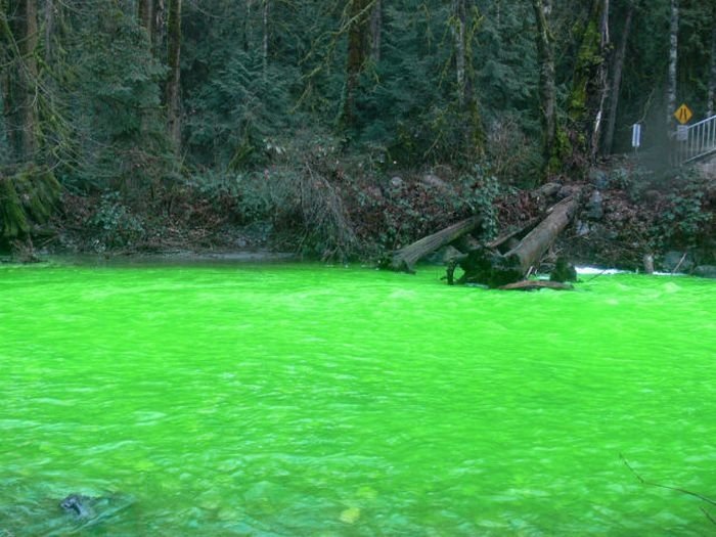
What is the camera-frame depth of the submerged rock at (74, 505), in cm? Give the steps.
Opposite edges: (59, 504), (93, 512)
Actual size parallel to the image plane ≈ 11.9 cm
Size in pixels = sqrt((93 - 59)^2 + (512 - 504)^2) = 35 px
Focal length ≈ 840 px
Distance from the camera = focal length * actual size / size in pixels = 840 * 11.9 / 35 = 285.6 cm
